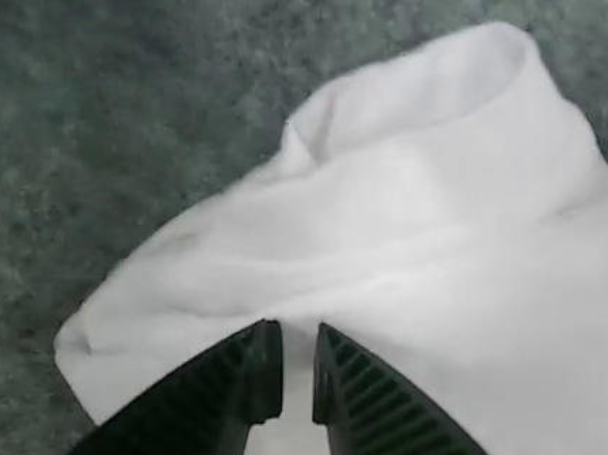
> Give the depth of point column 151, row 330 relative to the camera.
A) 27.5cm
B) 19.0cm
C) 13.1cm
C
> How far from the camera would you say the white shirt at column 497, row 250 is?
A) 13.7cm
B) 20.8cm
A
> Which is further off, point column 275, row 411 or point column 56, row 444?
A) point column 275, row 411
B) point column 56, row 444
B
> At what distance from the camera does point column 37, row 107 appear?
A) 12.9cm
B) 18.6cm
A
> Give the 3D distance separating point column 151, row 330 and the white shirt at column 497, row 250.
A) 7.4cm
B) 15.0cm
A
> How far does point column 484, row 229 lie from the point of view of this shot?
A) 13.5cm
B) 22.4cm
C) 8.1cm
A
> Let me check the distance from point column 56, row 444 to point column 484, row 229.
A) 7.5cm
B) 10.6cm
B
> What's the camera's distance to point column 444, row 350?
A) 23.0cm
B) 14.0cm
B
